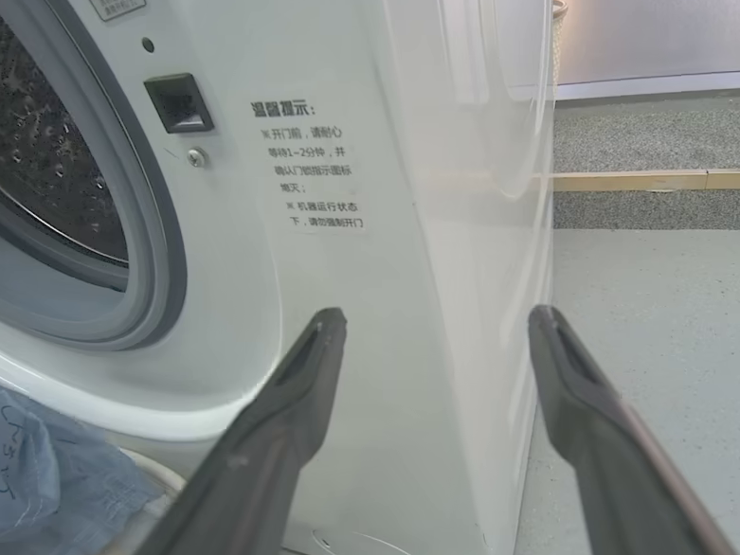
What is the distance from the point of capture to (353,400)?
243 millimetres

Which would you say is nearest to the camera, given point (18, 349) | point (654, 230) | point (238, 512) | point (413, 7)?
point (238, 512)

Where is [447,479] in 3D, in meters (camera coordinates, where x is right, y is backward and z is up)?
(0.043, -0.264, -0.114)

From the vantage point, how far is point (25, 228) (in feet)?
1.37

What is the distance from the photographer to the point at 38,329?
373 millimetres

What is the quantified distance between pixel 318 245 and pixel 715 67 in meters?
1.10

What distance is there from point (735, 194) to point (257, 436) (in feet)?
2.86

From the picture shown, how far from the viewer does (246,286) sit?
0.25 metres

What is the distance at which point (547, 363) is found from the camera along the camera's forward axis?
8.4cm

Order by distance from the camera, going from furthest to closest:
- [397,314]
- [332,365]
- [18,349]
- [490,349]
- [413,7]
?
[18,349] > [490,349] > [397,314] > [413,7] > [332,365]

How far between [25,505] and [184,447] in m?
0.12

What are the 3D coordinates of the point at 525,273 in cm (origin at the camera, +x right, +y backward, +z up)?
(12.9, -37.9, 0.3)

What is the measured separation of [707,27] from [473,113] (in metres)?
0.99

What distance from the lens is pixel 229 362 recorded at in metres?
0.30

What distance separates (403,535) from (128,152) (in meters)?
0.30

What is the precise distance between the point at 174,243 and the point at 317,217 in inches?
4.33

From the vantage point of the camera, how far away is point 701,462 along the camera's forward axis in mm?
463

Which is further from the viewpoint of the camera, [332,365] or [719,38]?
[719,38]

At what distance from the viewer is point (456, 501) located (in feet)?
0.91

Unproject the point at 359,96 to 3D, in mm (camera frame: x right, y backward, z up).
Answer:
(-3, -134, 53)

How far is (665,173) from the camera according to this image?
2.282 ft

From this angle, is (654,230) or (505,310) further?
(654,230)
